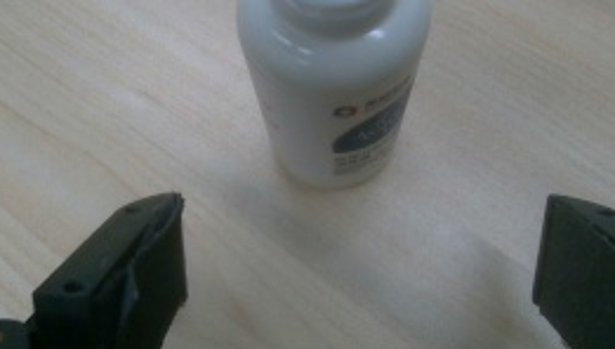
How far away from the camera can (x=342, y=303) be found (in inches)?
4.50

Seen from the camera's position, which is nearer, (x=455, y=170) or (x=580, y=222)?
(x=580, y=222)

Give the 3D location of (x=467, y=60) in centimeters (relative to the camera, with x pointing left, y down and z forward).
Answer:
(-4.1, -2.9, 13.1)

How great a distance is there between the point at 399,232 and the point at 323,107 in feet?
0.160

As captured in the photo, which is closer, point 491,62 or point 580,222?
point 580,222

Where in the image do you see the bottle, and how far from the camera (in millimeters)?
[333,60], 72 millimeters

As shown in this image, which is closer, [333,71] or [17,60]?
[333,71]

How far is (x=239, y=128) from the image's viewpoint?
0.421 ft

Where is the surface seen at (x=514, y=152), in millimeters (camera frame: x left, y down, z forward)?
(-50, -5, 123)

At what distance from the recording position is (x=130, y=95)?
132 mm

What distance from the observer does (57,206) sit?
12.4cm

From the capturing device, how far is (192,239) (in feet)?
0.395

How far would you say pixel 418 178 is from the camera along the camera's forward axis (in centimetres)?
12.2

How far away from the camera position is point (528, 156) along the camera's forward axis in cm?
12.3

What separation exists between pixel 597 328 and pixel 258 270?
0.227 feet

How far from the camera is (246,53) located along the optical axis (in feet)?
0.258

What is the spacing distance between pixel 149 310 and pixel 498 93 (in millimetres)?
97
